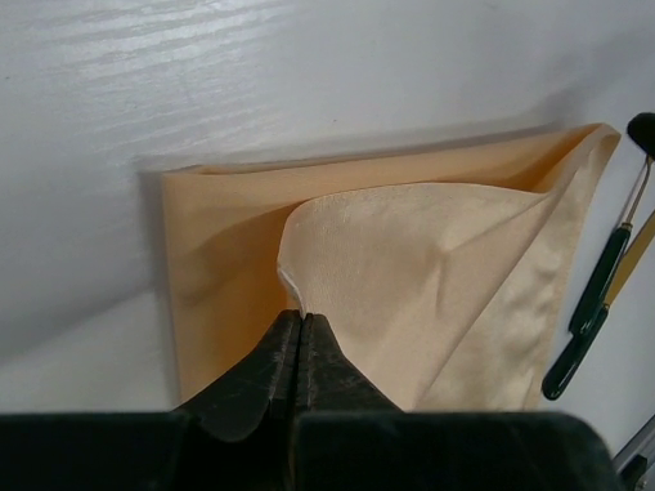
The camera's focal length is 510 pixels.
[request] What is the distance between the surface at <438, 172> and the surface at <194, 139>, measured point to point (m)? Just the number.
[reply] 0.111
[request] What's the z-distance of the surface at <381, 13> from the camera (m)? Just the number.
[reply] 0.185
[request] Estimate the camera's range to the surface at <342, 336>. Answer in m. Just the number.
[reply] 0.218
